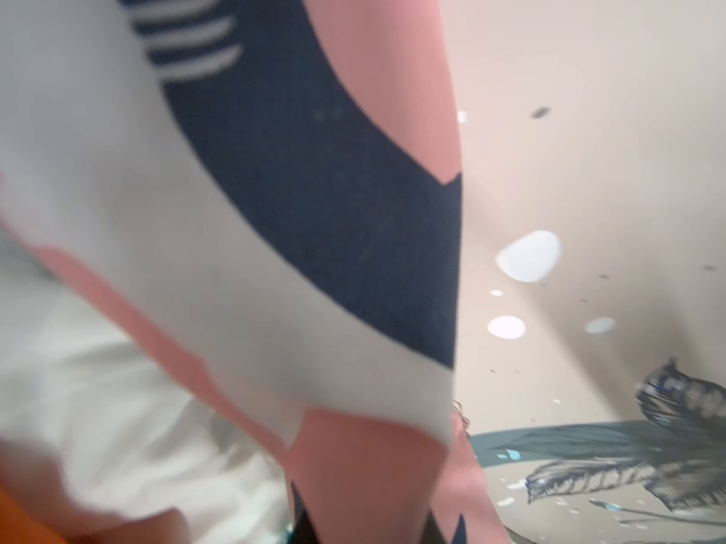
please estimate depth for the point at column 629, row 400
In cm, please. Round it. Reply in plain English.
Looks like 21 centimeters.
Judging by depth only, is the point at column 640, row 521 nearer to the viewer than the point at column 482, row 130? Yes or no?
No
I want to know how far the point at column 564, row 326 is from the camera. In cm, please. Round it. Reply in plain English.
Roughly 18 centimeters from the viewpoint.
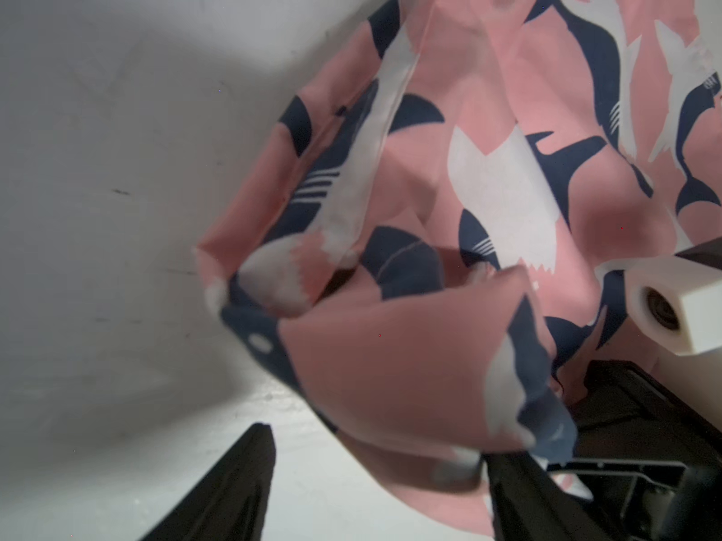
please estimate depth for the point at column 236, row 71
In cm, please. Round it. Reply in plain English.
Looks like 9 centimeters.
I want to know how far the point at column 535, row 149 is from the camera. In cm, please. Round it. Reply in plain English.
Roughly 14 centimeters from the viewpoint.
